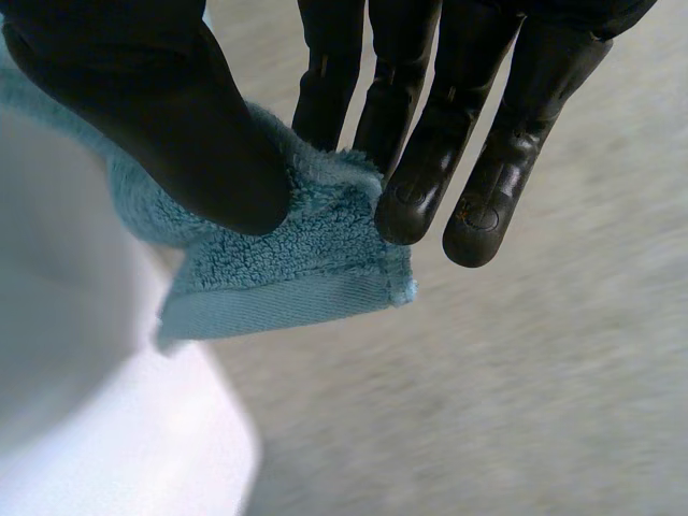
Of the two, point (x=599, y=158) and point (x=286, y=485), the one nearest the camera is point (x=599, y=158).
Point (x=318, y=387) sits 643 mm from the camera.
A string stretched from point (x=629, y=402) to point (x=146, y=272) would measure 744 mm.
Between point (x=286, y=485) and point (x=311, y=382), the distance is 184 mm.
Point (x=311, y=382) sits 641 mm from the camera.
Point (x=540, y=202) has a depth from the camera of 588 mm.
